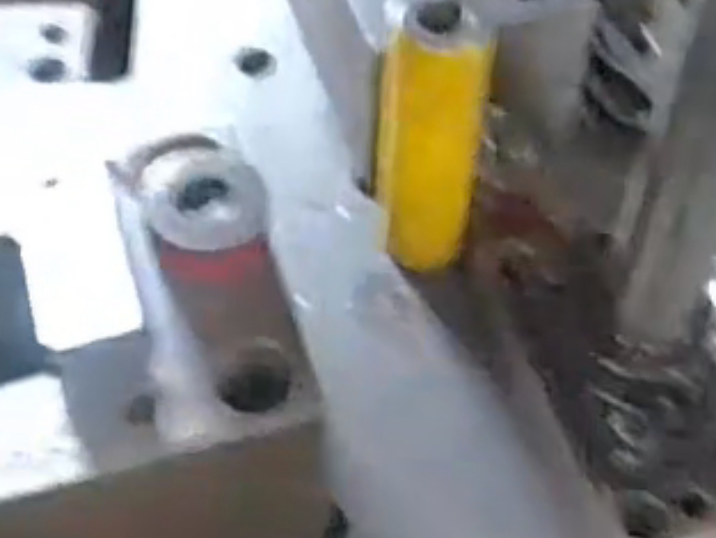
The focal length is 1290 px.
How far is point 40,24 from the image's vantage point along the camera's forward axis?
75.2 cm

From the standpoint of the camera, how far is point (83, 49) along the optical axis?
0.74 meters

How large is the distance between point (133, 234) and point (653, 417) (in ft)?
0.65

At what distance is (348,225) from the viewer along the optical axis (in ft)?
1.97

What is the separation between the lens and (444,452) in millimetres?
539

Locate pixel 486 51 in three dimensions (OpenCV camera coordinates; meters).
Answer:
(0.049, -0.083, 0.486)

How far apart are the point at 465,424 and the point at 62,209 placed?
0.19 m

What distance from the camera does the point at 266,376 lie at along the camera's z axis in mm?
447

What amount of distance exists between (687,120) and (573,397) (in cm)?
13.5

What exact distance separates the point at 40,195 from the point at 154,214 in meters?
0.04

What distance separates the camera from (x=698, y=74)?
37.3 centimetres

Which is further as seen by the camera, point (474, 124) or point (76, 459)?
point (474, 124)

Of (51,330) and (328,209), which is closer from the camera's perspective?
(51,330)

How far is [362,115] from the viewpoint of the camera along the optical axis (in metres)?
0.58

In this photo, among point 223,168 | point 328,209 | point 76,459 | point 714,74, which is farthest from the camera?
point 328,209

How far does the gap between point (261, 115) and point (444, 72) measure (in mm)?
180

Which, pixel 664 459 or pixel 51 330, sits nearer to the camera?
pixel 51 330

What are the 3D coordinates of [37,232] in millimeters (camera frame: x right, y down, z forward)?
(-114, -13, 458)

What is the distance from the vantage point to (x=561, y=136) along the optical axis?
1.925ft

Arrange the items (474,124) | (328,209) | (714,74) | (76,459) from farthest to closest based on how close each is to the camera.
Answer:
(328,209), (474,124), (76,459), (714,74)

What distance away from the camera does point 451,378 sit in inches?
21.62

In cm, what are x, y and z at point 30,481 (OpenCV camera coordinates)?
(-10.5, 6.8, 41.9)

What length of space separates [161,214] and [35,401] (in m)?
0.08
